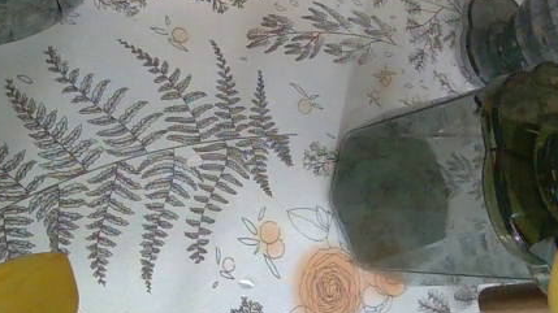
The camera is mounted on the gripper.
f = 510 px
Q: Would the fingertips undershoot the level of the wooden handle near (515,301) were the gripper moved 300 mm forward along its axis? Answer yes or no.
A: no
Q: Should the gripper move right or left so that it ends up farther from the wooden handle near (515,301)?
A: left
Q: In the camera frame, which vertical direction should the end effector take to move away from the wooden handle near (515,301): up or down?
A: up
